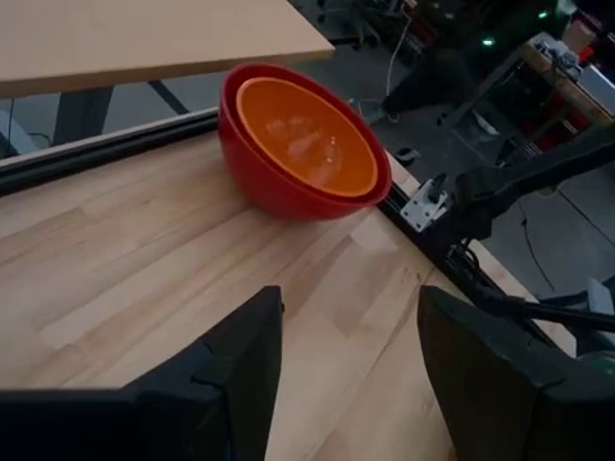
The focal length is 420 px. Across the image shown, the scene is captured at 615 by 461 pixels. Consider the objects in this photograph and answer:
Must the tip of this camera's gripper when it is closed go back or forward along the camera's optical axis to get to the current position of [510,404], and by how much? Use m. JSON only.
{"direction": "back", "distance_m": 0.045}

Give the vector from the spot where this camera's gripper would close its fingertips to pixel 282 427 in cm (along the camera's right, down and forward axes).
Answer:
(-3.7, 17.4, 29.7)

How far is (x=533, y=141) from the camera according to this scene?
3699 millimetres

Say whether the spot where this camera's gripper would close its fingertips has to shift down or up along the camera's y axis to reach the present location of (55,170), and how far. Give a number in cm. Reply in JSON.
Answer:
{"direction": "up", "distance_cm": 8.2}

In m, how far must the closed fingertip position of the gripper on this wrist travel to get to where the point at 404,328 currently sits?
0.504

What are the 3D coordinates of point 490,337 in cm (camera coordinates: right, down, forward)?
(3.3, 2.0, 7.5)

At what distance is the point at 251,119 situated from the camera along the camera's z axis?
0.567 metres

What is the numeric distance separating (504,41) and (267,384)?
1.603ft

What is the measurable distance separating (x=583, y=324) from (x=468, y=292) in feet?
0.589

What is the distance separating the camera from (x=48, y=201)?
422mm

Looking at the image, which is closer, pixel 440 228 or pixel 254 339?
pixel 254 339

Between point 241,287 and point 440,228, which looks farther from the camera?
point 440,228

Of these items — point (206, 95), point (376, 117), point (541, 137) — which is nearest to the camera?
point (206, 95)

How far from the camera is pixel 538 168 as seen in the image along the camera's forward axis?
1.972 ft

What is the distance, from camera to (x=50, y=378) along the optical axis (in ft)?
1.091

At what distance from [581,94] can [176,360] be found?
287.1 cm

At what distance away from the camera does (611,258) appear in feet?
13.186

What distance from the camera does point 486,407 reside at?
0.235 feet

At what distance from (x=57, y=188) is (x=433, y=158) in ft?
10.014

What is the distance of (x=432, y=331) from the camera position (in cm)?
9.4

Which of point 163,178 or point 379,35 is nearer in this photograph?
point 163,178

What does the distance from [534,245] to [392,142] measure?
1.494m

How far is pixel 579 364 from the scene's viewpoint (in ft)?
0.211

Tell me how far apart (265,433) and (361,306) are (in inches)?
19.37

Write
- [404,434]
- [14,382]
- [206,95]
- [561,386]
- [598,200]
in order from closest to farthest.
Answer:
[561,386] → [14,382] → [404,434] → [206,95] → [598,200]

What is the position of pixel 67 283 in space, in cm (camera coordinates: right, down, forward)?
(-22.0, 4.9, 38.3)

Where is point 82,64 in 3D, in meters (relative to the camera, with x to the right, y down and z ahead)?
(-0.273, -0.202, 0.509)
